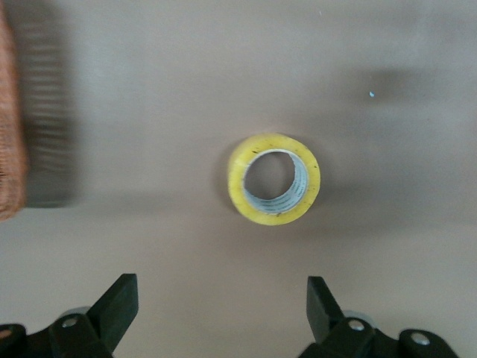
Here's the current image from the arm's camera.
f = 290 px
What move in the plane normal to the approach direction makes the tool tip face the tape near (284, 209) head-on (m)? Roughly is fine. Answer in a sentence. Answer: The horizontal and vertical correction to target the tape is 0.06 metres to the right and 0.01 metres up.
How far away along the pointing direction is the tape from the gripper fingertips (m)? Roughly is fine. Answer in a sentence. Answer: The forward offset of the tape from the gripper's fingertips along the tool axis is 0.20 metres.
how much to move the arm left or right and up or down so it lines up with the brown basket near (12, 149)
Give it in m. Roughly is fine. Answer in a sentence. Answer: In its own frame, the gripper should go toward the brown basket by 0.22 metres to the left and 0.08 metres up.
